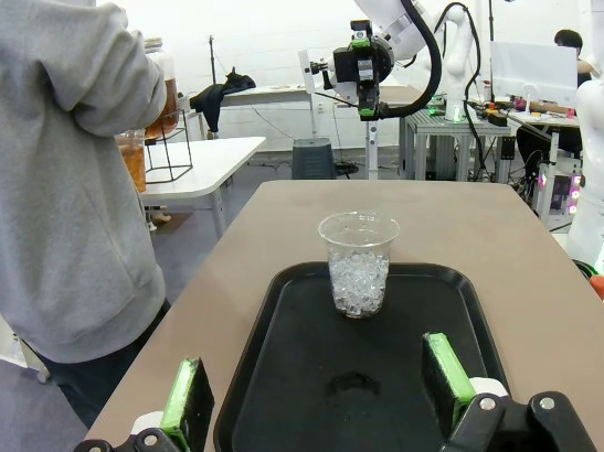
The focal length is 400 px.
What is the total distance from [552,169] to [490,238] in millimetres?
2154

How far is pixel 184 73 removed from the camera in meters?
3.95

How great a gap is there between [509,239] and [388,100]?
1799mm

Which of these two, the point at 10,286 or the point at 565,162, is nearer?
the point at 10,286

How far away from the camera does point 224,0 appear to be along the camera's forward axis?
3.54m

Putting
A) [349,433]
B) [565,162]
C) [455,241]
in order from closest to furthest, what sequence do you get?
[349,433], [455,241], [565,162]

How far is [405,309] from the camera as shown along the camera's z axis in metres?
0.47

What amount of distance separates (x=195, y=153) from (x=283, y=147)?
2793 millimetres

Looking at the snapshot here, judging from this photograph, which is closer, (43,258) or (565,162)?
(43,258)

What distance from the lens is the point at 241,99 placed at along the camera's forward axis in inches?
128.04

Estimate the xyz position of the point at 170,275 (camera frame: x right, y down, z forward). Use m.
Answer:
(-0.788, 0.292, 2.296)

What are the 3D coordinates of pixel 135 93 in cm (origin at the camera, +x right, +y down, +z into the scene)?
(-20.4, -16.4, 44.4)

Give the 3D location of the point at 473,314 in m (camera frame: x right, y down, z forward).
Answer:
(0.206, 0.106, 0.443)

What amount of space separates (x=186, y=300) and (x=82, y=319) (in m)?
0.14

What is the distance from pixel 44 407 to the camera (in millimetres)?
1256

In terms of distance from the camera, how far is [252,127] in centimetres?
394.3

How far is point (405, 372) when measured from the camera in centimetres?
37.9

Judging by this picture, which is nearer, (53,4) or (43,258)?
(53,4)

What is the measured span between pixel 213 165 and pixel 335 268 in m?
0.74

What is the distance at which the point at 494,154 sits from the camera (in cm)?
239.6

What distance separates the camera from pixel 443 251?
0.60 meters

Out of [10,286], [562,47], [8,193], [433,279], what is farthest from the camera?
[562,47]

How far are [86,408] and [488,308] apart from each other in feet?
2.03
